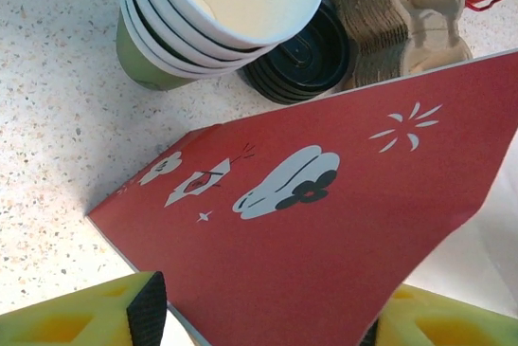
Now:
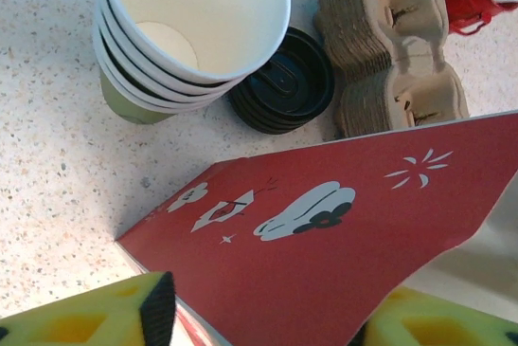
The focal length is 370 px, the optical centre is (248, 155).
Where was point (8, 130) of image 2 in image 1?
[22, 92]
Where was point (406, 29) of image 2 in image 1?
[422, 2]
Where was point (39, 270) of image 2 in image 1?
[56, 234]
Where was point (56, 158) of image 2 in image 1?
[71, 123]
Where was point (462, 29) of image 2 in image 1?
[475, 4]
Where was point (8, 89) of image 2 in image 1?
[21, 50]
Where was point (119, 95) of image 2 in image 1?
[142, 59]
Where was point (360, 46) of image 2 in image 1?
[377, 18]
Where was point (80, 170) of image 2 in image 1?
[95, 135]
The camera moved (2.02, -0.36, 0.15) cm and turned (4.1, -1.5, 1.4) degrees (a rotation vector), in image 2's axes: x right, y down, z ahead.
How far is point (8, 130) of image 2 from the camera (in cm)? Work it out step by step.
Match in image 1: (22, 92)
Lens distortion: small
Corrected for the turn = (22, 92) rotated by (-4.1, 1.5, -1.4) degrees = (36, 125)
Parallax in x = 36 - 8 = 28 px
Pixels from centre = 36 - 248 = -212 px
Depth = (focal length * move right - pixels from centre * move ahead) / parallax = (370 * 2.02 - (-212) * 0.15) / 28 = (747.4 - (-31.8)) / 28 = 779.2 / 28 = 27.8 cm
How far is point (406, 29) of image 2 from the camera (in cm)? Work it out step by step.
Match in image 1: (422, 2)
Lens distortion: small
Corrected for the turn = (422, 2) rotated by (-4.1, 1.5, -1.4) degrees = (426, 26)
Parallax in x = 426 - 406 = 20 px
Pixels from centre = 426 - 248 = 178 px
Depth = (focal length * move right - pixels from centre * move ahead) / parallax = (370 * 2.02 - 178 * 0.15) / 20 = (747.4 - 26.7) / 20 = 720.7 / 20 = 36.0 cm
